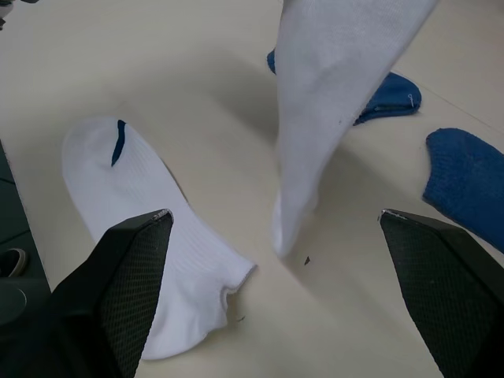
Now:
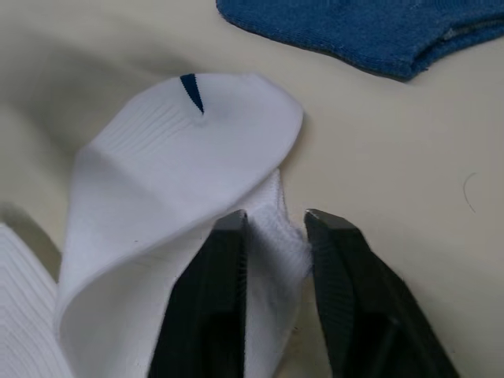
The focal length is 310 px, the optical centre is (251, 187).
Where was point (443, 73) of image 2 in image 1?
[370, 126]
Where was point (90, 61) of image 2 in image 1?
[187, 74]
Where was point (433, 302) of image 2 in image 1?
[329, 213]
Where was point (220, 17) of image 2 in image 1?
[266, 67]
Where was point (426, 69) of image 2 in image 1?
[363, 122]
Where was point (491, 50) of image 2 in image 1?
[396, 120]
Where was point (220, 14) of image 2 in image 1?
[267, 65]
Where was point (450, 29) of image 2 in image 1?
[378, 106]
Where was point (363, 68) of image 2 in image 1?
hidden
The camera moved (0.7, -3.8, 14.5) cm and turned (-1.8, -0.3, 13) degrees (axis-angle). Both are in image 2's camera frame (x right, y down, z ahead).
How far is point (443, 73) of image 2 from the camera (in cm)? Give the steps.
In image 1: (370, 126)
Lens distortion: small
Corrected for the turn = (370, 126) rotated by (1.8, 0.3, -13) degrees = (355, 90)
Parallax in x = 355 - 443 = -88 px
Pixels from centre = 355 - 251 = 104 px
Depth = (focal length * move right - pixels from centre * move ahead) / parallax = (310 * 0.7 - 104 * 14.5) / (-88) = (217 - 1508) / (-88) = -1291 / (-88) = 14.7 cm
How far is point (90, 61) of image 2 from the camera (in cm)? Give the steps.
In image 1: (187, 74)
Lens distortion: small
Corrected for the turn = (187, 74) rotated by (1.8, 0.3, -13) degrees = (163, 80)
Parallax in x = 163 - 90 = 73 px
Pixels from centre = 163 - 251 = -88 px
Depth = (focal length * move right - pixels from centre * move ahead) / parallax = (310 * 0.7 - (-88) * 14.5) / 73 = (217 - (-1276)) / 73 = 1493 / 73 = 20.5 cm
